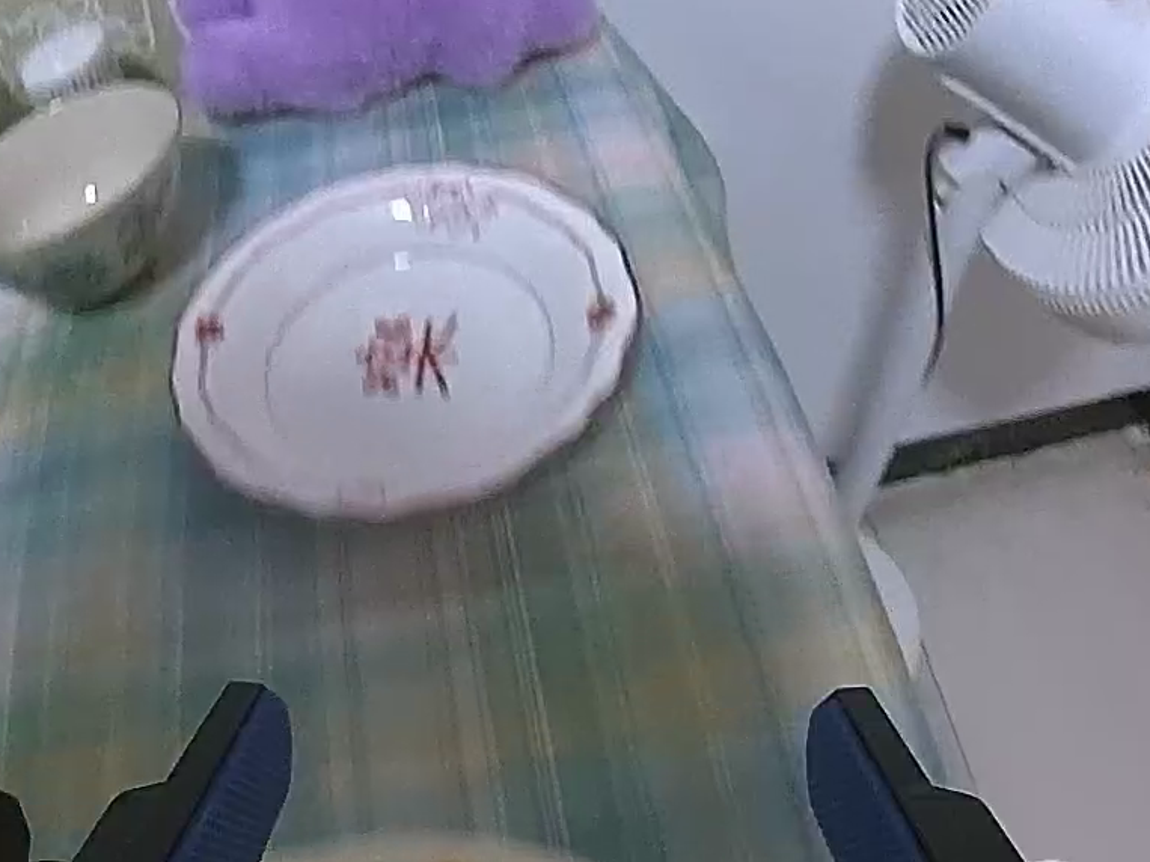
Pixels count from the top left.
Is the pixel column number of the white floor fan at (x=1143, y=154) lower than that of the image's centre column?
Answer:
no
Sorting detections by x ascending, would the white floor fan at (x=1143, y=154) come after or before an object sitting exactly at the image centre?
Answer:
after
